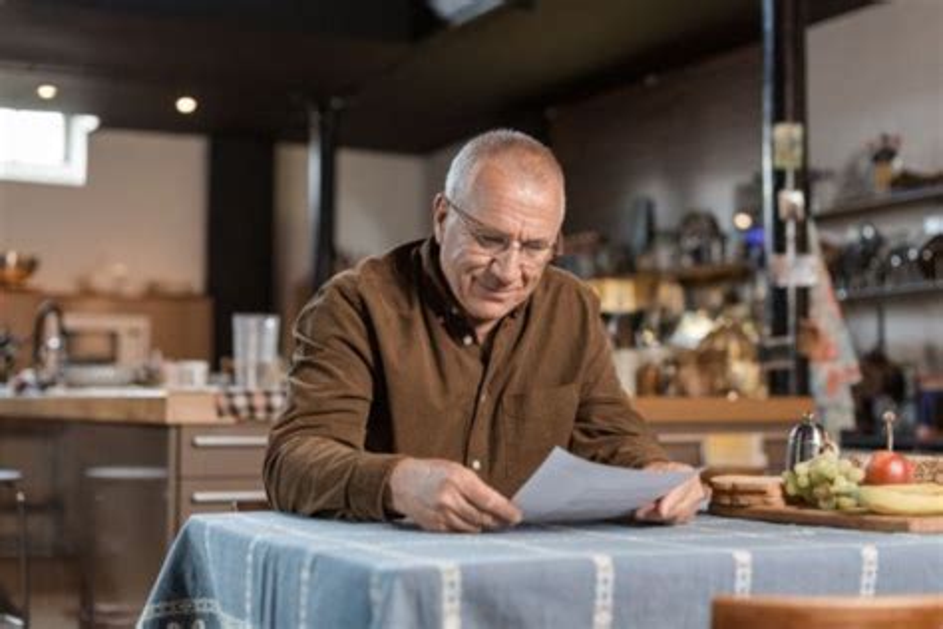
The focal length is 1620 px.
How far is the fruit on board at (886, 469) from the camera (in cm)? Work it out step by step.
Endpoints: (866, 467), (914, 467)
Real size ≈ 7.5 cm
Size in the image = 914 - 866 = 48 px
Distance = focal length · real size / size in the image = 1620 · 7.5 / 48 = 253.1 cm
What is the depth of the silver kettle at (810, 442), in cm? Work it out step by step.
Endpoints: (785, 469), (835, 447)
Real size ≈ 9.3 cm
Size in the image = √((835 - 785)² + (469 - 447)²) = 55 px
Distance = focal length · real size / size in the image = 1620 · 9.3 / 55 = 273.9 cm
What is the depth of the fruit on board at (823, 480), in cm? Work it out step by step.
Endpoints: (782, 475), (864, 475)
Real size ≈ 12.2 cm
Size in the image = 864 - 782 = 82 px
Distance = focal length · real size / size in the image = 1620 · 12.2 / 82 = 241.0 cm
